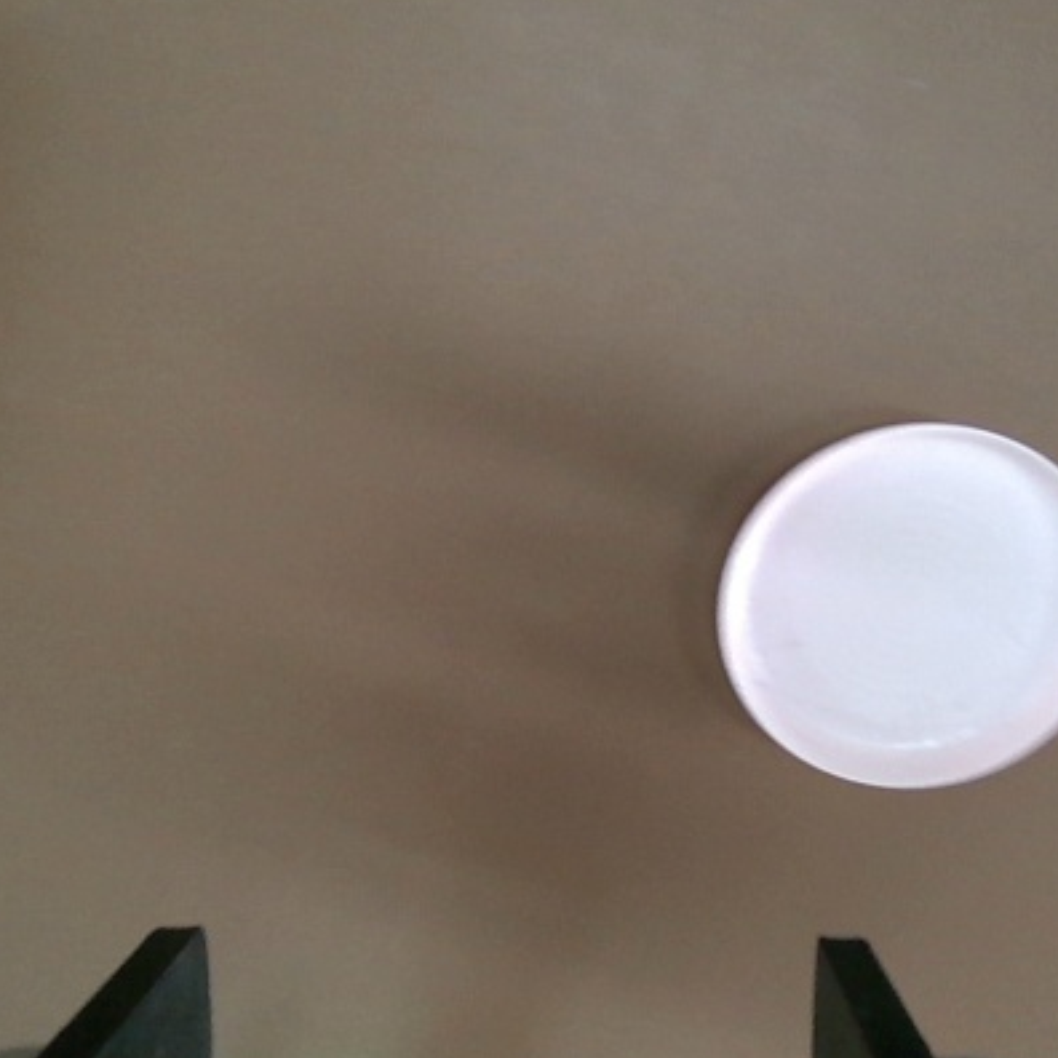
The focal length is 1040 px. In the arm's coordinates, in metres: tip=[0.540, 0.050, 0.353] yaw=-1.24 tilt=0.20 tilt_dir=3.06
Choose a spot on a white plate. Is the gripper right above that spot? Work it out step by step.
White plate: at (923, 586)
Spot straight below the gripper: (617, 489)
Offset right in the picture ≈ 0.149 m
Offset up in the picture ≈ -0.047 m
Picture right, in the arm's axes = (cos(yaw), sin(yaw)) = (cos(-1.24), sin(-1.24)) = (0.325, -0.946)
Picture up, in the arm's axes = (-sin(yaw), cos(yaw)) = (0.946, 0.325)
Move = offset right × picture right + offset up × picture up = 0.149 × (0.325, -0.946) + (-0.047) × (0.946, 0.325) = (0.004, -0.156) m
Target = tip + move = (0.540, 0.050) + (0.004, -0.156) = (0.544, -0.106) m
Distance to move = √(0.004² + (-0.156)²) = 0.156 m
Lined up (within 0.02 m)? 0.156 ≥ 0.02, so no
